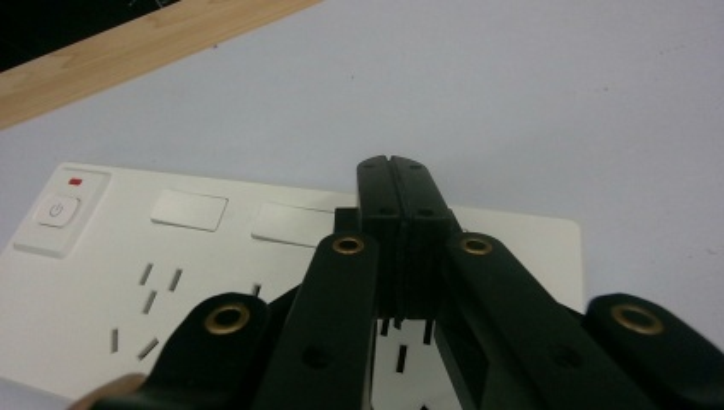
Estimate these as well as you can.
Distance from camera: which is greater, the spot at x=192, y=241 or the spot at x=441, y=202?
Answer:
spot at x=192, y=241
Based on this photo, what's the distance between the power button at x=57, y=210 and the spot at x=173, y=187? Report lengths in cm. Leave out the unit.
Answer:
5.0
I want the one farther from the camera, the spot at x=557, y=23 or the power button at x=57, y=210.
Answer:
spot at x=557, y=23
